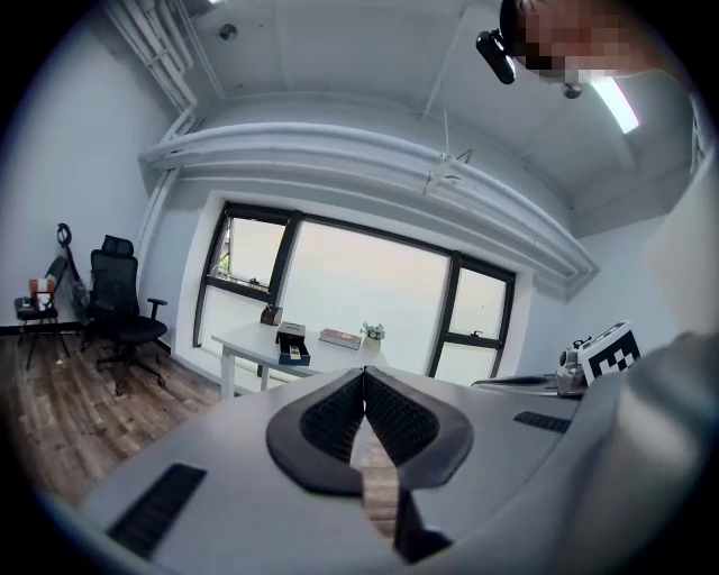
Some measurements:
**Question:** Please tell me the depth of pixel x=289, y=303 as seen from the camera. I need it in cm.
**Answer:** 158.5 cm

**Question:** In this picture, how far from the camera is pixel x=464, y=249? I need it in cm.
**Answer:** 153.4 cm

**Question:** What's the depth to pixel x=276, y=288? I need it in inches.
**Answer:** 58.6 in

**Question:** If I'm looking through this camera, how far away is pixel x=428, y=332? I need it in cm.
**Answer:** 164.8 cm

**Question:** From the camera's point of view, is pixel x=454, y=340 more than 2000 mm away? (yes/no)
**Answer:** No

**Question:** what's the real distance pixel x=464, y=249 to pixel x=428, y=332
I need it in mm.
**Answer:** 923 mm

